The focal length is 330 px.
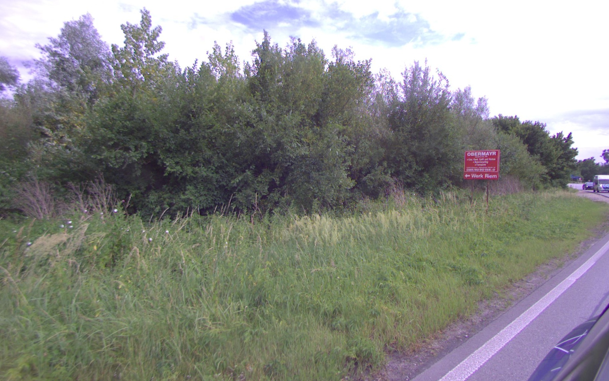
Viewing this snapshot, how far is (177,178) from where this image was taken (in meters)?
11.4

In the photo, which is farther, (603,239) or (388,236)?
(603,239)

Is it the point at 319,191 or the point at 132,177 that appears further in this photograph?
the point at 132,177

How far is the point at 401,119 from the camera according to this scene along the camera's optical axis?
17449 millimetres

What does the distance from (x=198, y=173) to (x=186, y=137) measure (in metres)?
1.16

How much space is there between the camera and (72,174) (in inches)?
415

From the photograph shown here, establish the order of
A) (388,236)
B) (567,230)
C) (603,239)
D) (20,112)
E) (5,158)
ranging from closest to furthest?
(388,236) < (603,239) < (567,230) < (5,158) < (20,112)

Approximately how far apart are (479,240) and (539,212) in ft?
25.8

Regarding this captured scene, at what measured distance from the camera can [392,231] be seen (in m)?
6.88

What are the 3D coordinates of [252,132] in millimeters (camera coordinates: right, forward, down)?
(-1668, 10319, -1773)

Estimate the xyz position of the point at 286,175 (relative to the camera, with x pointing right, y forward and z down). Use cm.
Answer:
(-62, 1118, -51)

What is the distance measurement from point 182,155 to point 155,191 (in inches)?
58.5

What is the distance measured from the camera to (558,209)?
50.7 ft

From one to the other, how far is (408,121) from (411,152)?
2.03 m

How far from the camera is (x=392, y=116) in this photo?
1825 centimetres

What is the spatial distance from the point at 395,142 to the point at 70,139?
13383 millimetres

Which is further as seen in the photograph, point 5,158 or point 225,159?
point 5,158

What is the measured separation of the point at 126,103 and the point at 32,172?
12.5 ft

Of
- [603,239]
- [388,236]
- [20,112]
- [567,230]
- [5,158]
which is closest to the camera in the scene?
[388,236]

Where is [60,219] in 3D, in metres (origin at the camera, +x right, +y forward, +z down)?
(-5.18, 6.91, 0.59)

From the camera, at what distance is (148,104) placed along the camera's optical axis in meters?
10.2

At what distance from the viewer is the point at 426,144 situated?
1625cm

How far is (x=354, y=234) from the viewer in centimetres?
692
